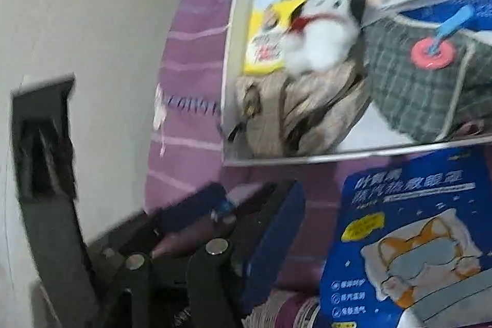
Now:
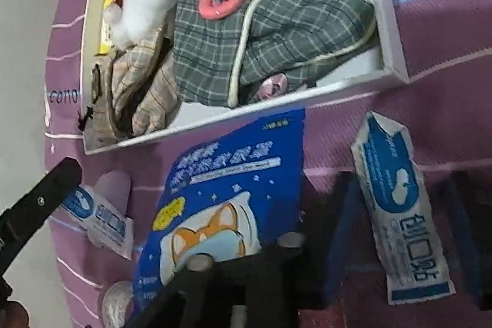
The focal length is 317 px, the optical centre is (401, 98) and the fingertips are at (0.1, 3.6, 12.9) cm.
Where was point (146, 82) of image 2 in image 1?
[325, 108]
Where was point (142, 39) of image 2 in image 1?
[330, 70]
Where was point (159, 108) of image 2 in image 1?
[335, 133]
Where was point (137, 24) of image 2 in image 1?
[324, 56]
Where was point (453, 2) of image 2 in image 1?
out of view
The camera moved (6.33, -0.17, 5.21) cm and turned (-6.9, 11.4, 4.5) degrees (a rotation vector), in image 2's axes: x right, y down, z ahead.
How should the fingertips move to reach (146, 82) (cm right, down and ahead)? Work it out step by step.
Match in image 1: (325, 108)
Lens distortion: too large to triangulate
Depth by eye ~ 15.0 cm
Right of the camera ~ -15.9 cm
Down from the camera ~ -1.0 cm
From the fingertips = (right, down, depth) - fingertips = (-15.9, -1.0, 15.0) - (0.1, 3.6, 12.9) = (-16.0, -4.6, 2.1) cm
Would the fingertips close on that exact spot? no
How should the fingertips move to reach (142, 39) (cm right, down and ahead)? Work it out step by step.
Match in image 1: (330, 70)
Lens distortion: too large to triangulate
Depth by eye ~ 13.9 cm
Right of the camera ~ -15.4 cm
Down from the camera ~ -3.5 cm
From the fingertips = (right, down, depth) - fingertips = (-15.4, -3.5, 13.9) - (0.1, 3.6, 12.9) = (-15.5, -7.1, 1.0) cm
Would the fingertips close on that exact spot? no
